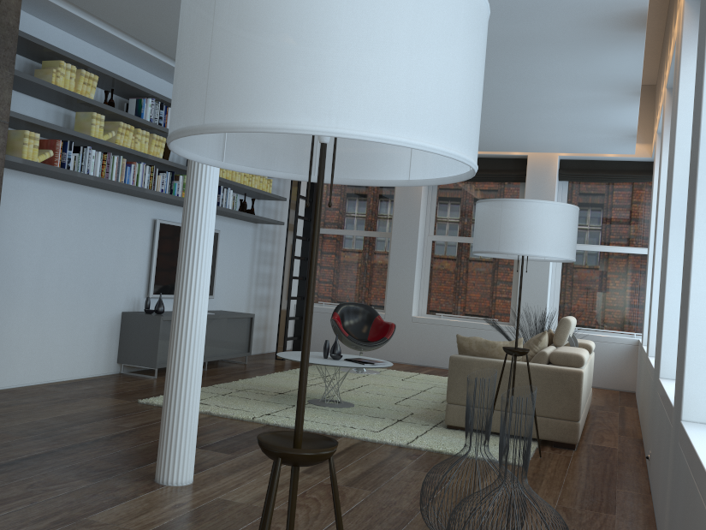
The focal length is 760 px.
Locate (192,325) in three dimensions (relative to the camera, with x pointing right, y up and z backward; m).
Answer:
(-0.81, -0.31, -3.83)

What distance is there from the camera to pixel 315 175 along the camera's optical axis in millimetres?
2065

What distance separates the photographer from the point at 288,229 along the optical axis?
988 centimetres

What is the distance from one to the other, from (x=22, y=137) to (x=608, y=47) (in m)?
4.41

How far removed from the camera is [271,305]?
10.6m

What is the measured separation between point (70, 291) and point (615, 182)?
7080mm

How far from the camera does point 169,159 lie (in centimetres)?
793

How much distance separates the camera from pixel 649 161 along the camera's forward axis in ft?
32.9

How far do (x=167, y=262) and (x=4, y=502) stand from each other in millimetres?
4773

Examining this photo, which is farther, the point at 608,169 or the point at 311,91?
the point at 608,169

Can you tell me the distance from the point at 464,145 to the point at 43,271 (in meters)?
5.56

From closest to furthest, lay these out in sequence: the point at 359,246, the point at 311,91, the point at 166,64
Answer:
the point at 311,91 < the point at 166,64 < the point at 359,246

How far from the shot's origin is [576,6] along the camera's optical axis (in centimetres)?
493

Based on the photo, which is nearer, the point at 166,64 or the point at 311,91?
the point at 311,91

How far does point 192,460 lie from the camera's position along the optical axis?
12.7 ft

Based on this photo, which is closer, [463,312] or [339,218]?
[463,312]

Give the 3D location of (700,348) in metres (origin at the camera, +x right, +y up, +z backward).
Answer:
(1.32, -0.32, -2.93)

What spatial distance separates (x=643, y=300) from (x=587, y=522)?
678 cm

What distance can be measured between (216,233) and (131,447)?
4602 millimetres

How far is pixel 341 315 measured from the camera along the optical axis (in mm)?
9400

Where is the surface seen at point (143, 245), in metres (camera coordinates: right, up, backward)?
(-2.12, 0.20, -7.63)

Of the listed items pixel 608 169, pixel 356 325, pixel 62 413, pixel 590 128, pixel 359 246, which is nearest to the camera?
pixel 62 413

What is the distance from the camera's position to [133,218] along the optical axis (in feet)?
24.4
